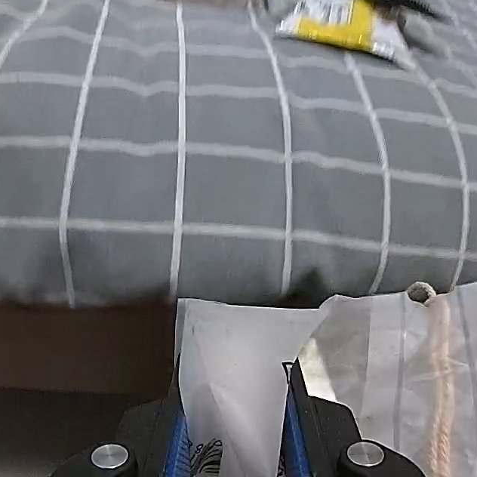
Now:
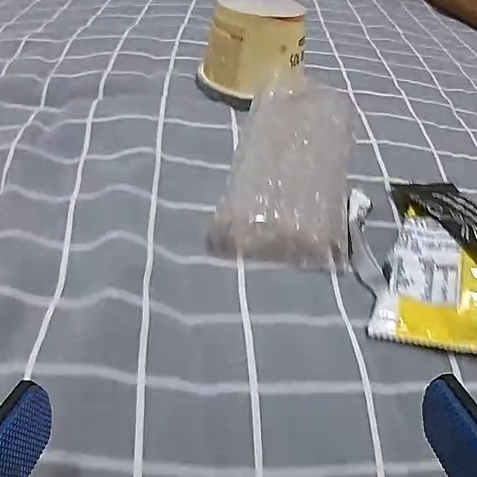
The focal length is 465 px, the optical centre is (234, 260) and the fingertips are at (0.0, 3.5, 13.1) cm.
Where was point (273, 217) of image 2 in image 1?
out of view
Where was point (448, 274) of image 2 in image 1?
[343, 9]
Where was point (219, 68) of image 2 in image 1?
out of view
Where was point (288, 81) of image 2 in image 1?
out of view
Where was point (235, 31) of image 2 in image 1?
out of view
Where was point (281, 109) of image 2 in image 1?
out of view
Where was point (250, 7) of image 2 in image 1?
out of view
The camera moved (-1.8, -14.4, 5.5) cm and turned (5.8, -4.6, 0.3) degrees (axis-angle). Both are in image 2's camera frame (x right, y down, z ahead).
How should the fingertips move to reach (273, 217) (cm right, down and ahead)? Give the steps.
Match in image 1: out of view, so can't triangulate
Estimated depth: about 23.3 cm
Right of the camera = (x - centre x) * depth / focal length = (273 - 234) * 23.3 / 465 = 2.0 cm
Down from the camera = (y - centre y) * depth / focal length = (217 - 260) * 23.3 / 465 = -2.2 cm
From the fingertips = (right, down, depth) - fingertips = (2.0, -2.2, 23.3) - (0.0, 3.5, 13.1) = (2.0, -5.7, 10.2) cm
Between the fingers? no
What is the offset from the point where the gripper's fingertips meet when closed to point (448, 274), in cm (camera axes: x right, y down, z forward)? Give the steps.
Match in image 1: (343, 9)
Lens distortion: too large to triangulate
Estimated depth: about 22.1 cm
Right of the camera: about 11.0 cm
Down from the camera: about 0.7 cm
From the fingertips = (right, down, depth) - fingertips = (11.0, 0.7, 22.1) - (0.0, 3.5, 13.1) = (11.0, -2.8, 9.0) cm
Between the fingers? no
